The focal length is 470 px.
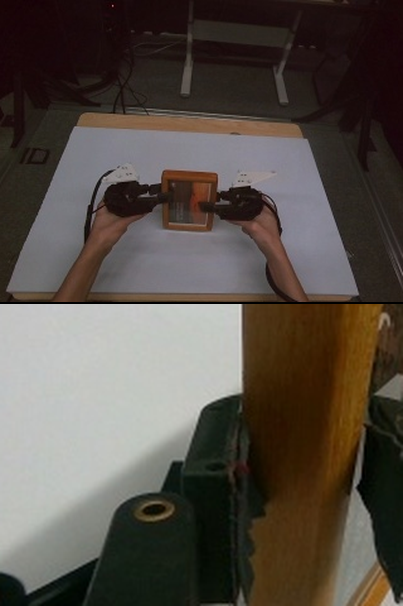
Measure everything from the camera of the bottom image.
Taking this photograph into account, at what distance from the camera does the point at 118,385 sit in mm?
313

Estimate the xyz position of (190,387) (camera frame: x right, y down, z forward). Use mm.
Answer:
(-7, -46, 321)

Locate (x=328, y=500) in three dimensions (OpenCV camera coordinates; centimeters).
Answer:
(2.4, 0.9, 8.9)

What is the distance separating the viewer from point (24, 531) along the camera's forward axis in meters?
0.237

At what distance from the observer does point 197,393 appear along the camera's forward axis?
1.043 feet

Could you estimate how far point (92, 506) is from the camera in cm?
25.0

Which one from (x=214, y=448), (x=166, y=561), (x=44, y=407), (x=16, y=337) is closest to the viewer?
(x=166, y=561)

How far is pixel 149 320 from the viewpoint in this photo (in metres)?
0.366

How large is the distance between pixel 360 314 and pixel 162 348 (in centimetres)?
28.6

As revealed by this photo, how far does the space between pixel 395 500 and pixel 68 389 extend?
25.8 cm

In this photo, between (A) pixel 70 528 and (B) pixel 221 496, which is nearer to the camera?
(B) pixel 221 496

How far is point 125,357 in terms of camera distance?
33.2 centimetres

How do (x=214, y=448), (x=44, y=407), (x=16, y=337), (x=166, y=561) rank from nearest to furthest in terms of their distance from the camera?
(x=166, y=561)
(x=214, y=448)
(x=44, y=407)
(x=16, y=337)

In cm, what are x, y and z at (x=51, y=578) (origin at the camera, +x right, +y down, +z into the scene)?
(-6.5, 5.4, 22.3)

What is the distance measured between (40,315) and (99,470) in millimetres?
148

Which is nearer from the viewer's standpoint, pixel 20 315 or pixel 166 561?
pixel 166 561

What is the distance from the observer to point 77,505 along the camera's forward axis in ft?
0.820

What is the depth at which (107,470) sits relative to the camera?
26.6cm

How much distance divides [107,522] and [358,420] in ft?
0.601

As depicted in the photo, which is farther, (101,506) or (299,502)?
(101,506)

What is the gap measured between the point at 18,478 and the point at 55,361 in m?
0.096

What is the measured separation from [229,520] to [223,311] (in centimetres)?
34.1

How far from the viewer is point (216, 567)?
80 millimetres
